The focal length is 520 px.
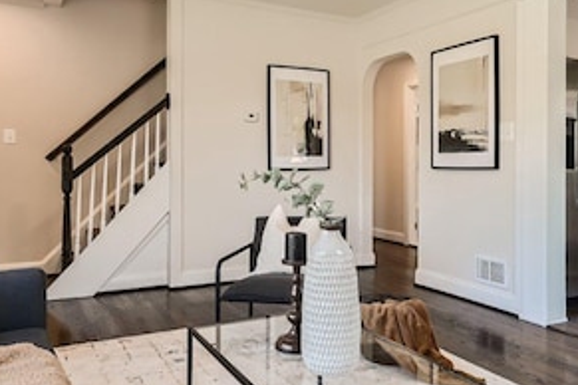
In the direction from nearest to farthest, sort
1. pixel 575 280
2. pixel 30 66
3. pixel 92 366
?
pixel 92 366
pixel 575 280
pixel 30 66

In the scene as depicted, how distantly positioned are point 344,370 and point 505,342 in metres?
1.85

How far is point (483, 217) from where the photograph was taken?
3.83 meters

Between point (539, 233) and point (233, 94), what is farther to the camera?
point (233, 94)

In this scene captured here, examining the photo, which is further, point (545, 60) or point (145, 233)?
point (145, 233)

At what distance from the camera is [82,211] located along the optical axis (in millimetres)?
4520

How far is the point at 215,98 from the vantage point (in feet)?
14.4

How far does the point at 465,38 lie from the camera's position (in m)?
3.85

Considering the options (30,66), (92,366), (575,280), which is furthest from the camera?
(30,66)

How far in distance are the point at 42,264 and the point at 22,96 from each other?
1540mm

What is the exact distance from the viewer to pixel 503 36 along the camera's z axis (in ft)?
11.6

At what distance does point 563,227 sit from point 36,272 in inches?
122

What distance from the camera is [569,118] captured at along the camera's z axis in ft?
12.2

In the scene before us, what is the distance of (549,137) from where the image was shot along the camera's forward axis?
3.29m

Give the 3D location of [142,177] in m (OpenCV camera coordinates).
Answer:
(-1.32, -0.15, 4.69)

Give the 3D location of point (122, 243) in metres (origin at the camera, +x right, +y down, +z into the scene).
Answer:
(-1.33, 0.39, 4.19)

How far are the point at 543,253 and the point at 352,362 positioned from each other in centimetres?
227

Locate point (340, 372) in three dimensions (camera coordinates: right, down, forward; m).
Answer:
(0.16, 0.53, 1.59)

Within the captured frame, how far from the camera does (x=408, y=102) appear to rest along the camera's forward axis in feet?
22.0

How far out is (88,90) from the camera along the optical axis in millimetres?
4928

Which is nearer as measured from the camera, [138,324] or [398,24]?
[138,324]

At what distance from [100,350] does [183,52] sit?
241 cm

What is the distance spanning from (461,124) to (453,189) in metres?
0.53
